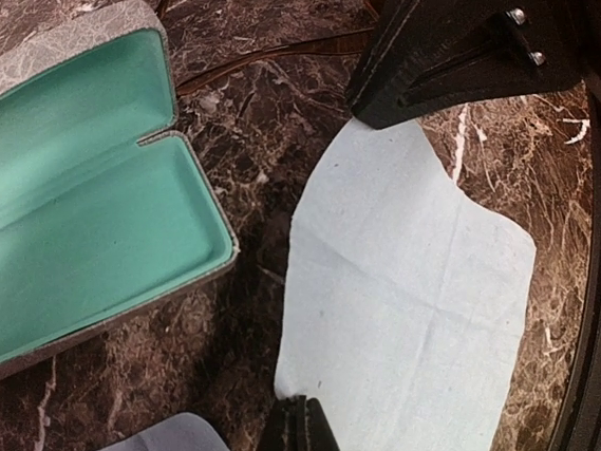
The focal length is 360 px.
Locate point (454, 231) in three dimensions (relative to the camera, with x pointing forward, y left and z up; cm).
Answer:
(16.6, -7.5, -0.3)

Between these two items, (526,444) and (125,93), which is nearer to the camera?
(125,93)

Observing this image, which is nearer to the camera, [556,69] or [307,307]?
[556,69]

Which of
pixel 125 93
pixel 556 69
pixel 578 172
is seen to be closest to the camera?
pixel 556 69

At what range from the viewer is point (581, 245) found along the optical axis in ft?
0.60

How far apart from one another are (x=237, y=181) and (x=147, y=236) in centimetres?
4.8

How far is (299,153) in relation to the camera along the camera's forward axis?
0.567ft

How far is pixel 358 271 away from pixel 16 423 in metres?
0.17

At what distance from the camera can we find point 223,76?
0.18 meters

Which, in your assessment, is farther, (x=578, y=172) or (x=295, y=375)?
(x=578, y=172)

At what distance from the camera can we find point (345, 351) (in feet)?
0.44

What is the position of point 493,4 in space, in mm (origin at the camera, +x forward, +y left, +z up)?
(69, -48, 54)

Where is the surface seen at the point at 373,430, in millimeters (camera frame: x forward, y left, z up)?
(132, -31, -85)

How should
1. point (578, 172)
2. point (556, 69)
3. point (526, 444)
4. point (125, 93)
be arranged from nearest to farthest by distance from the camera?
point (556, 69) → point (125, 93) → point (526, 444) → point (578, 172)

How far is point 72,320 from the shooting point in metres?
0.13

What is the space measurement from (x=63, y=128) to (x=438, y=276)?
0.556ft

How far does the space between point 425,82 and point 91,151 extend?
13.2 centimetres

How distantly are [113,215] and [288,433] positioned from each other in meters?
0.12

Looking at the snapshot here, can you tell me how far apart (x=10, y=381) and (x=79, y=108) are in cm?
12.5

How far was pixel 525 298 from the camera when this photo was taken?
16.3cm

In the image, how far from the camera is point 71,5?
192 millimetres

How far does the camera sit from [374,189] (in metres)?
0.14

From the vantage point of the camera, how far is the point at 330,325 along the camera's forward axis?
131 millimetres
